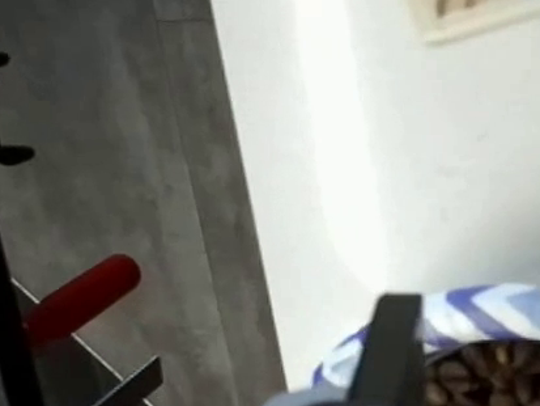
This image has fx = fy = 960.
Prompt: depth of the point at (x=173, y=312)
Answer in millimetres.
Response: Roughly 1528 millimetres from the viewpoint.

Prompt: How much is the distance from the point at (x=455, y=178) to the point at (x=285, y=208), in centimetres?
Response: About 5.2 centimetres apart.

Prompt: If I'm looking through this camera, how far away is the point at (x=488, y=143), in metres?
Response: Somewhere near 0.230 metres.

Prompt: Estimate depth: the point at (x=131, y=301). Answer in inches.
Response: I'd say 61.5 inches.

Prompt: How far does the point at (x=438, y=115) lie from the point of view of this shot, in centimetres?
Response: Roughly 23.4 centimetres from the viewpoint.

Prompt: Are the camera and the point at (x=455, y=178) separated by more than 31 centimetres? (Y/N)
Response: N

